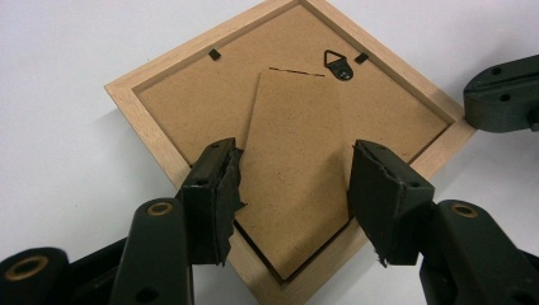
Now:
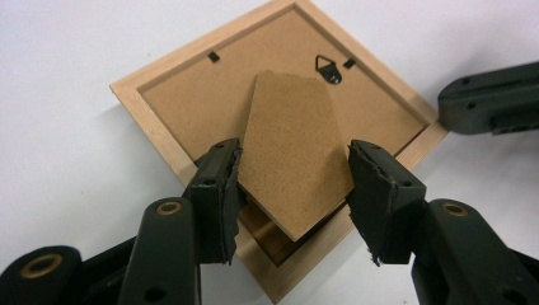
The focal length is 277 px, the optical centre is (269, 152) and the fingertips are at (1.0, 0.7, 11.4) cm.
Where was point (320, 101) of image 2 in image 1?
[329, 98]
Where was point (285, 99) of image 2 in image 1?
[290, 98]
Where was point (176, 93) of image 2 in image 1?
[173, 93]
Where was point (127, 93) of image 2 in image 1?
[122, 94]
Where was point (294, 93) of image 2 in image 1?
[300, 91]
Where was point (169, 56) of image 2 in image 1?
[168, 54]
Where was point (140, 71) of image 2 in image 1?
[136, 71]
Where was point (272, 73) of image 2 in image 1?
[277, 70]
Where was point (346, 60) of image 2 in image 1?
[357, 54]
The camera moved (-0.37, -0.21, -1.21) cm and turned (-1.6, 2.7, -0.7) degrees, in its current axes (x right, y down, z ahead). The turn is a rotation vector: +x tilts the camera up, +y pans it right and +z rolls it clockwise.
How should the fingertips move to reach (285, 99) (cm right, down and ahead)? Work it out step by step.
Same point in image 1: (290, 98)
Lens distortion: small
Corrected for the turn = (290, 98) rotated by (1.6, -2.7, 0.7) degrees = (278, 90)
Parallax in y = 90 − 99 = -9 px, too small to triangulate
Depth ≈ 11.5 cm
Right of the camera = (x − centre x) × depth / focal length = (285 − 269) × 11.5 / 277 = 0.7 cm
Down from the camera = (y − centre y) × depth / focal length = (99 − 152) × 11.5 / 277 = -2.2 cm
From the fingertips = (right, down, depth) − fingertips = (0.7, -2.2, 11.5) − (1.0, 0.7, 11.4) = (-0.3, -2.9, 0.1) cm
Is that point where the fingertips would close? no
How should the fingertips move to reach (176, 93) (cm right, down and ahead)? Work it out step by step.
Same point in image 1: (173, 93)
Lens distortion: small
Corrected for the turn = (173, 93) rotated by (1.6, -2.7, 0.7) degrees = (158, 82)
Parallax in x = 158 − 176 = -18 px
Pixels from centre = 158 − 269 = -111 px
Depth = (focal length × move right − pixels from centre × move ahead) / parallax = (277 × (-0.37) − (-111) × (-1.21)) / (-18) = (-102.49 − 134.31) / (-18) = -236.8 / (-18) = 13.2 cm
Right of the camera = (x − centre x) × depth / focal length = (176 − 269) × 13.2 / 277 = -4.4 cm
Down from the camera = (y − centre y) × depth / focal length = (93 − 152) × 13.2 / 277 = -2.8 cm
From the fingertips = (right, down, depth) − fingertips = (-4.4, -2.8, 13.2) − (1.0, 0.7, 11.4) = (-5.4, -3.5, 1.8) cm
Is that point where the fingertips would close? no
